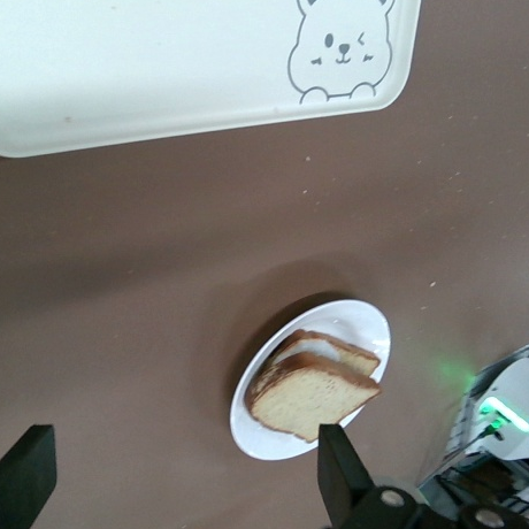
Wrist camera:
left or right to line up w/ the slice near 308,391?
right
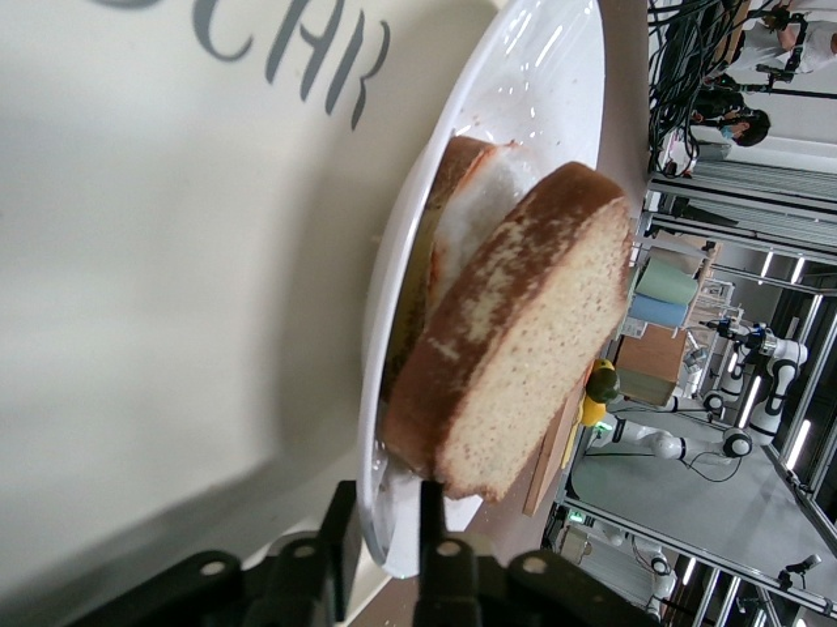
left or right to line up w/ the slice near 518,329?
right
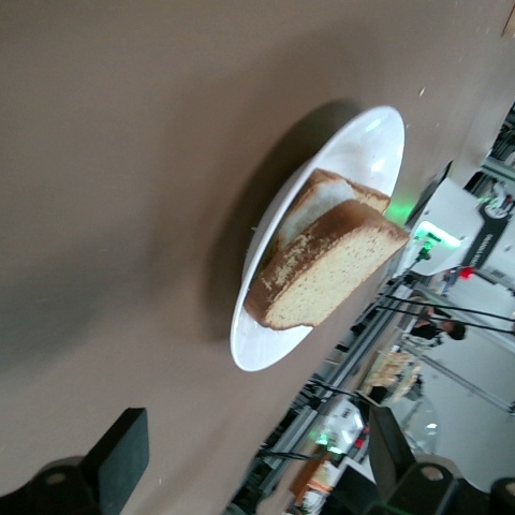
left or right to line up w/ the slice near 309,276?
right
